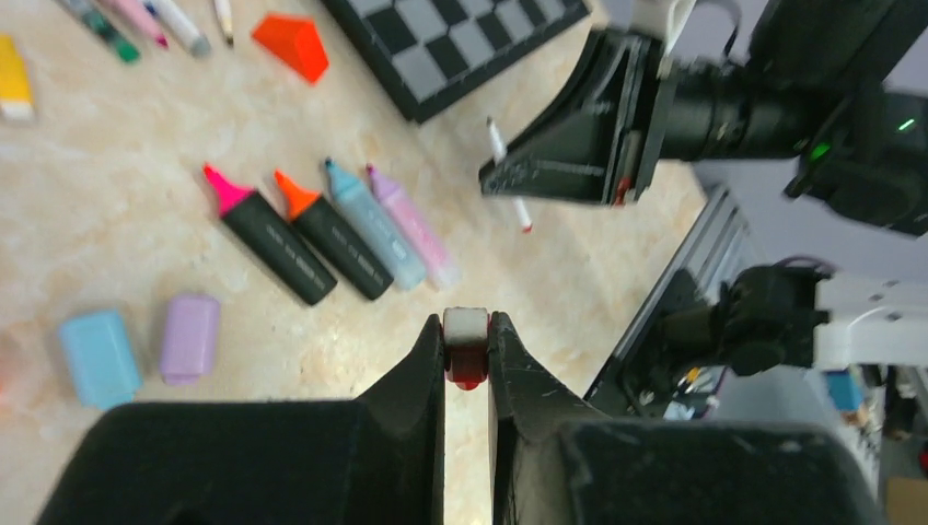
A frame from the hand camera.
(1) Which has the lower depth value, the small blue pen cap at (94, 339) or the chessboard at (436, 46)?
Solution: the small blue pen cap
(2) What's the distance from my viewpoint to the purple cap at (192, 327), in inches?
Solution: 9.2 in
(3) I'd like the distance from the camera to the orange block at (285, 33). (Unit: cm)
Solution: 30.4 cm
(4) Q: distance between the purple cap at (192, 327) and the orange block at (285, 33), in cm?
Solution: 19.5 cm
